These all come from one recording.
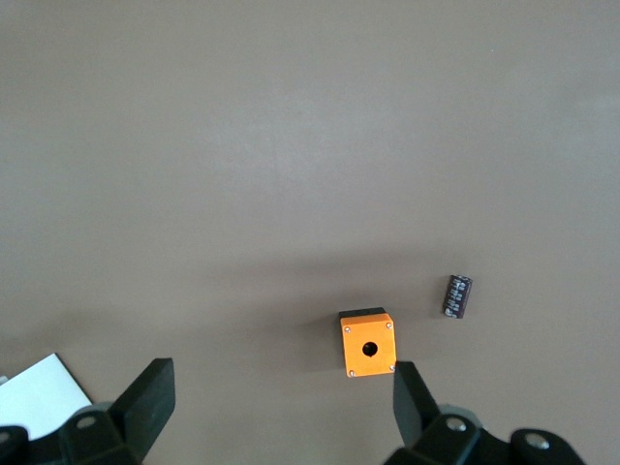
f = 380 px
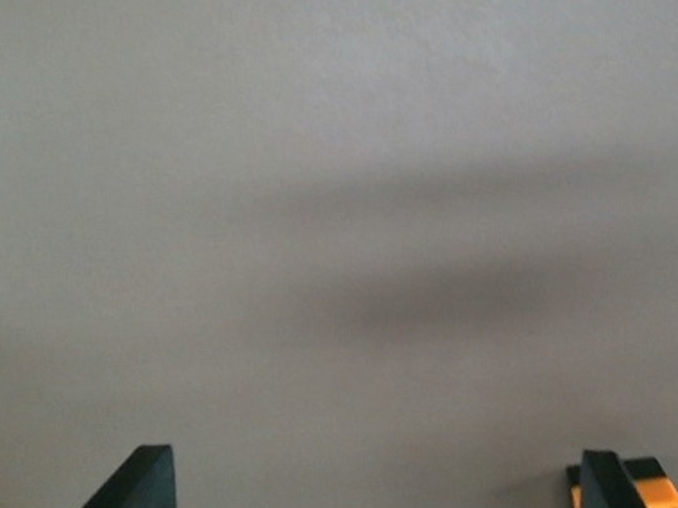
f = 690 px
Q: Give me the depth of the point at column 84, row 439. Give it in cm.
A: 57.8
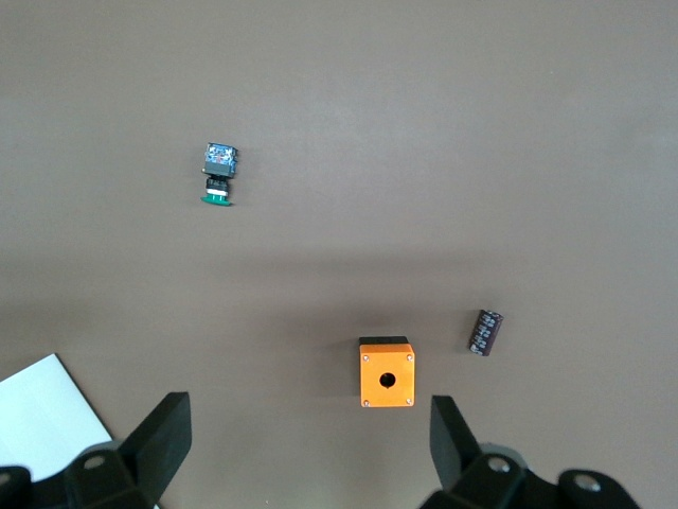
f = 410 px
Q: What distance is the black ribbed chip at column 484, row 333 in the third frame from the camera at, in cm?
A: 57.7
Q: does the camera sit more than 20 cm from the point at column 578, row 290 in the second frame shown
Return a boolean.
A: True
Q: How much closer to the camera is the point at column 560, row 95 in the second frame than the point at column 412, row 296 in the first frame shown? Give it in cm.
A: 11.9
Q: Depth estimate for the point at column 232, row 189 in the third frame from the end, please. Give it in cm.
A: 56.0
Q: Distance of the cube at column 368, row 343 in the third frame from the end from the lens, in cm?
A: 54.9
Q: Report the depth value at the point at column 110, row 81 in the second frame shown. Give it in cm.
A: 51.1
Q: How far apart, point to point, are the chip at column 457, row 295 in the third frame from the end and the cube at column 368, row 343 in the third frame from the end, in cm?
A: 15.1
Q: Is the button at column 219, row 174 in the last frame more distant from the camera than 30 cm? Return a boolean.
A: True
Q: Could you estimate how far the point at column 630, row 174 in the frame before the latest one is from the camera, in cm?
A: 46.7
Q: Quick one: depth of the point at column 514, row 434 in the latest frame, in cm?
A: 63.0
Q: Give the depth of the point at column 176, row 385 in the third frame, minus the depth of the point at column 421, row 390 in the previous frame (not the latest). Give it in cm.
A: 8.9
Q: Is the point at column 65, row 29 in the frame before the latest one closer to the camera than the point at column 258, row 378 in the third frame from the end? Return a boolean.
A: True
